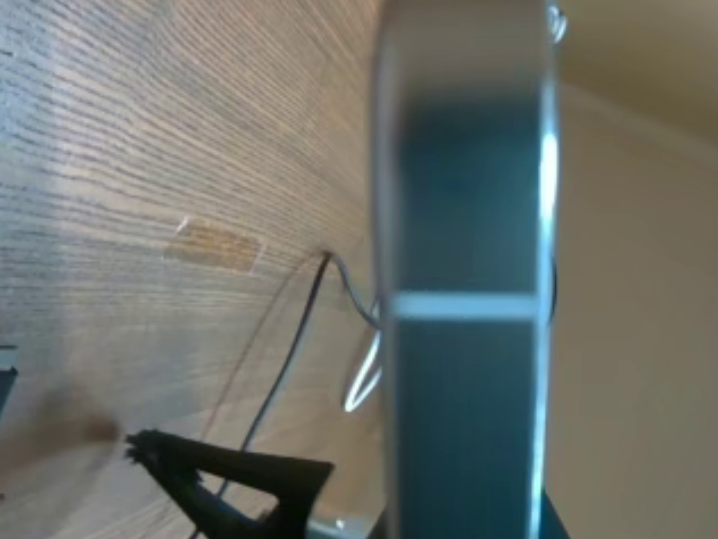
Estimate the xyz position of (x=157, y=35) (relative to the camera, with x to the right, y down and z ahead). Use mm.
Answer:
(-56, -67, 220)

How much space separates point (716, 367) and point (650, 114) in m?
0.380

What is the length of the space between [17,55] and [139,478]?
220 millimetres

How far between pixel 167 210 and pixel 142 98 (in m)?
0.050

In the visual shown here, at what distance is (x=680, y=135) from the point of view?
1024mm

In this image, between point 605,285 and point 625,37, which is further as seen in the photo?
point 605,285

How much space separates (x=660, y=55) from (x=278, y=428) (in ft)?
2.060

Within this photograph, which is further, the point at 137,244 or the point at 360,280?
the point at 360,280

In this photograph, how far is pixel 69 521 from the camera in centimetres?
30.1

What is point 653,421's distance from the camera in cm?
101.5

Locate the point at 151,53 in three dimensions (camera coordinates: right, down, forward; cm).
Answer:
(-5.8, -6.2, 22.0)

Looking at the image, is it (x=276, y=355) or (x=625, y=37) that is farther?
(x=625, y=37)

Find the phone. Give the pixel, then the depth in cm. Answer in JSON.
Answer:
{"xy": [469, 296], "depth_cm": 5.2}

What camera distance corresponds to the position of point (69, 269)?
0.231m

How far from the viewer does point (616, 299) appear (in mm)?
1033

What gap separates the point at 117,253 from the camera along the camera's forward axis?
25.0 centimetres

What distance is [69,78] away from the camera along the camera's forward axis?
0.639 ft

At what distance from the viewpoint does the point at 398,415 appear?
56 millimetres
